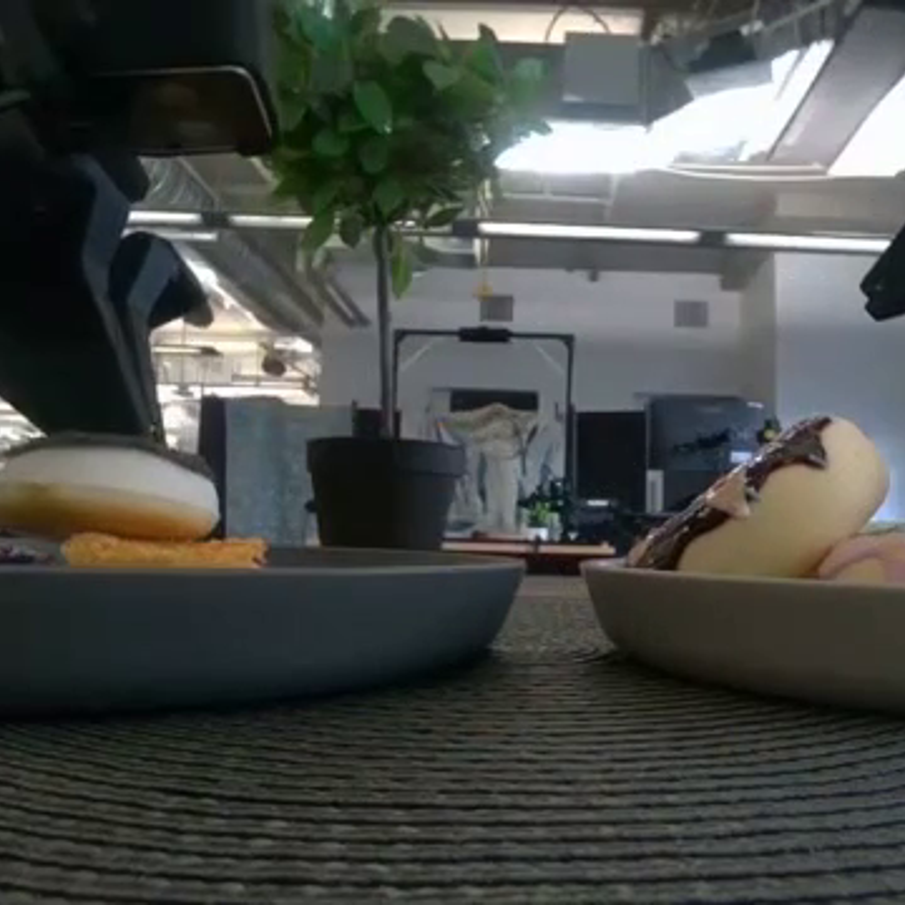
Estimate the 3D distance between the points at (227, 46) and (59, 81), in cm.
4.1
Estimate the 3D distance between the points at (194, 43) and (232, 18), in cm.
1.3
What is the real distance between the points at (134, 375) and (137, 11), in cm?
9.3
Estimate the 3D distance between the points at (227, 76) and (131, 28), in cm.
2.4
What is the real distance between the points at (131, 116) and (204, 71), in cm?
3.1
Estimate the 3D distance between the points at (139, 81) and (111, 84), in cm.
0.7
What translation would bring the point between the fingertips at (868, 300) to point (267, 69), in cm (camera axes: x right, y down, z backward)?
-23.2, -4.1, 14.5
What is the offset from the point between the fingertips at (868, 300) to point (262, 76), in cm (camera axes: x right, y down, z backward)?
-22.8, -3.2, 16.1
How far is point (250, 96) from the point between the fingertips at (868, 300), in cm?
28.1
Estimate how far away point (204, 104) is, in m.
0.232
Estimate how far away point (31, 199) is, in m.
0.191
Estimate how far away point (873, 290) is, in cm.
36.8
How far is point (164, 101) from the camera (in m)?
0.228
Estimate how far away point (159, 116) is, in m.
0.235
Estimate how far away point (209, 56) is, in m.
0.211
